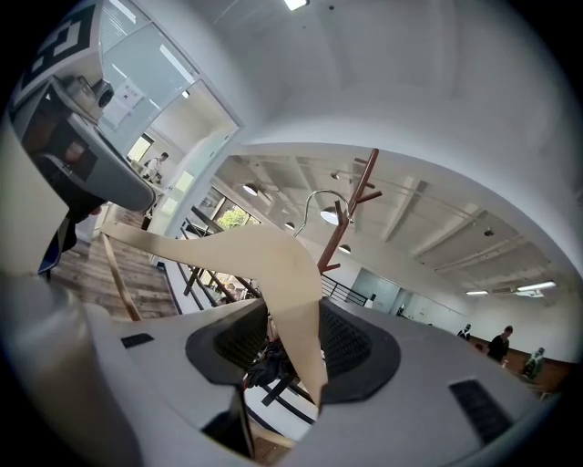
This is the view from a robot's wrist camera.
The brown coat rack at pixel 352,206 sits 51.9 centimeters from the camera.
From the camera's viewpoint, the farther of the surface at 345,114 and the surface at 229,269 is the surface at 345,114.
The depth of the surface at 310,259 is 11.3 centimeters.
